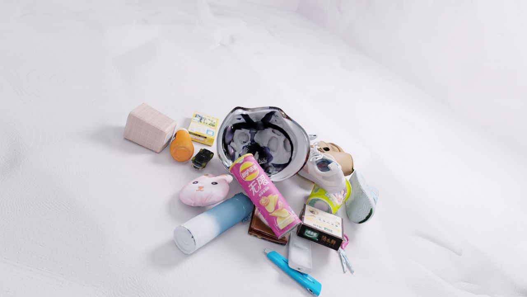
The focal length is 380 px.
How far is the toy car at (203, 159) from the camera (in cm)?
106.7
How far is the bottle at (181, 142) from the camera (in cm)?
108.8
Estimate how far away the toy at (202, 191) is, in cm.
95.4
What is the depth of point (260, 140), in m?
1.010
